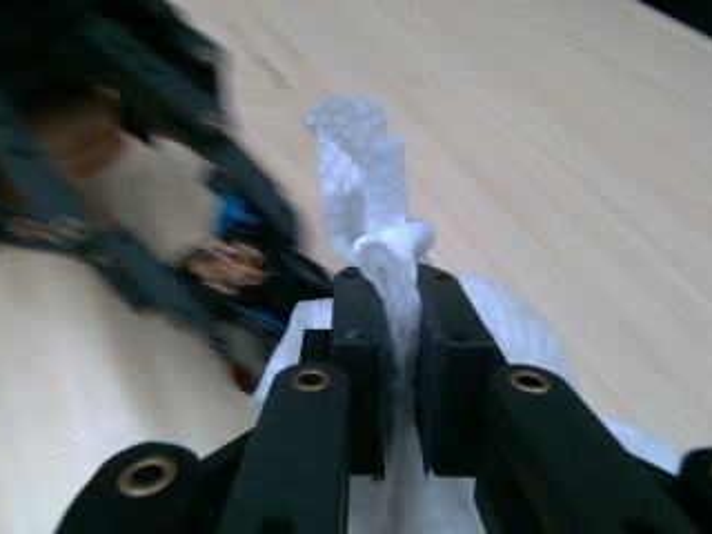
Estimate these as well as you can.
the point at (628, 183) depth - 10.5 in.
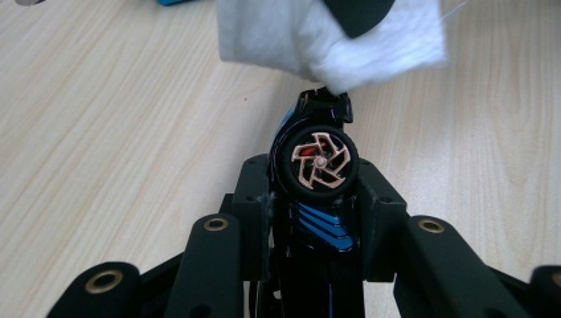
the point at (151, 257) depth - 6.6 in.
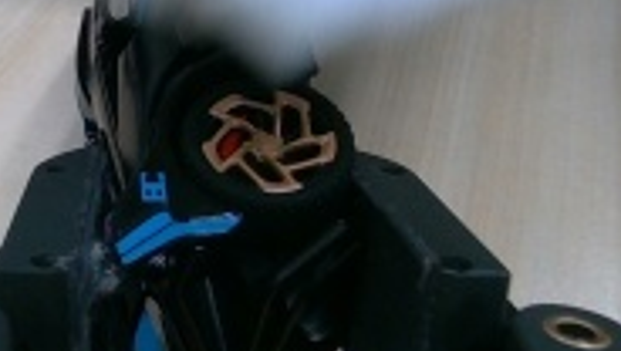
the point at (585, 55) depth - 8.0 in.
